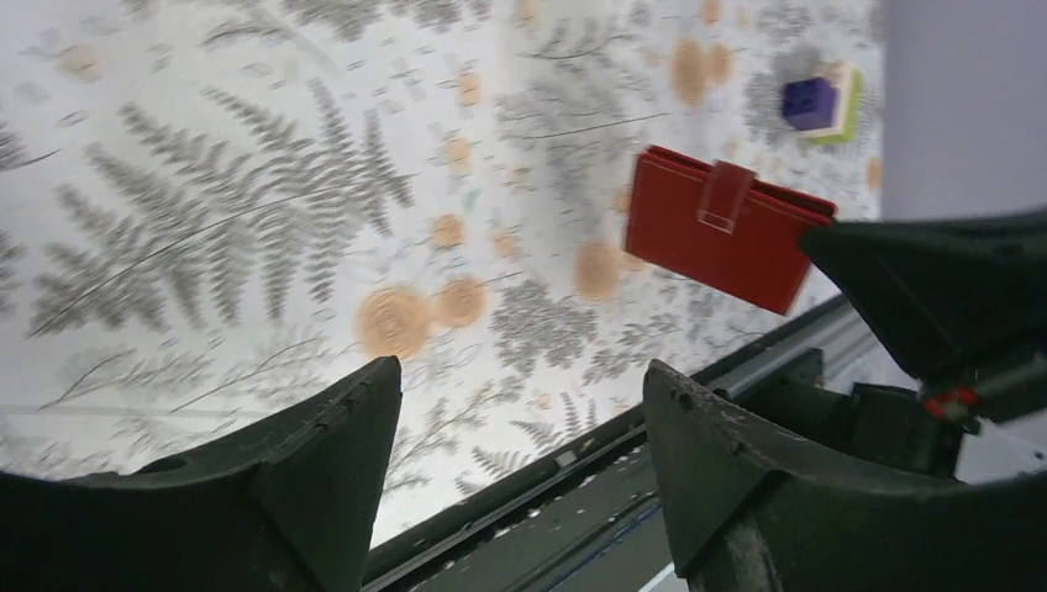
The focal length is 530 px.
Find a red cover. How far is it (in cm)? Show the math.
Location: (717, 222)
Edges: (633, 189), (809, 260)
Size in the image = sqrt((809 - 633)**2 + (260 - 189)**2) = 190 px
Actual size ~ 9.5 cm
Depth = focal length * actual size / size in the image = 530 * 9.5 / 190 = 26.5 cm
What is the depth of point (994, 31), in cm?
54.3
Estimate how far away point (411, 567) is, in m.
0.296
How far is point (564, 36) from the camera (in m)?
0.319
